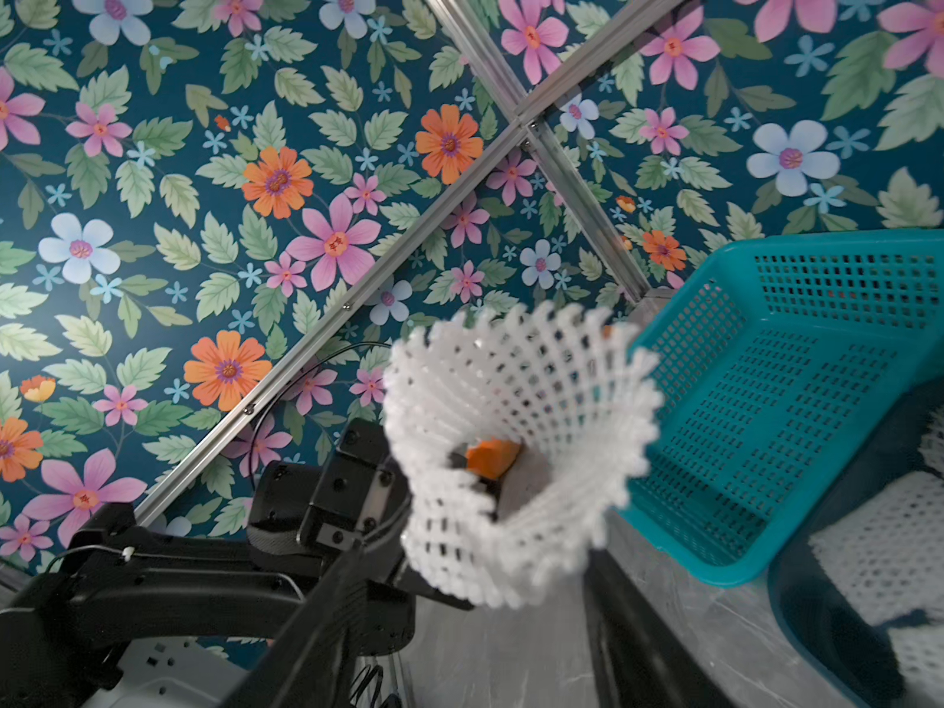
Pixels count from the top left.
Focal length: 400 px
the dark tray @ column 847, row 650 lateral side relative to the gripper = right
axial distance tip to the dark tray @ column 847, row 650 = 0.10 meters
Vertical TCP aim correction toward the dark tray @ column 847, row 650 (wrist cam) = down
